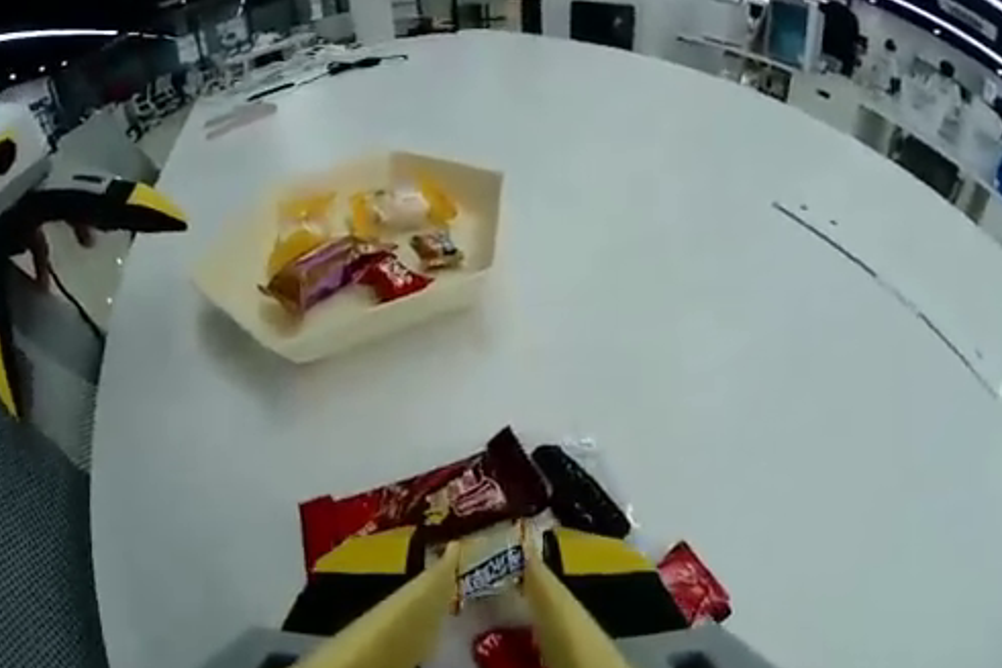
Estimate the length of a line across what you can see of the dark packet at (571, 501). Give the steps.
Actual size ≈ 2.0 cm
Endpoints: (557, 516), (595, 478)
Apparent size = √((595 - 557)² + (516 - 478)²) = 54 px
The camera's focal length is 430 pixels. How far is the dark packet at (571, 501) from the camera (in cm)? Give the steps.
Depth = focal length · actual size / apparent size = 430 · 2.0 / 54 = 15.9 cm
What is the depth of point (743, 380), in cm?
19.8
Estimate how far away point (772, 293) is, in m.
0.245
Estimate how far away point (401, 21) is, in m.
4.897
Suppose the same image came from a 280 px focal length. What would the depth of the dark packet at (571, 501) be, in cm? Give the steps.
Depth = focal length · actual size / apparent size = 280 · 2.0 / 54 = 10.4 cm
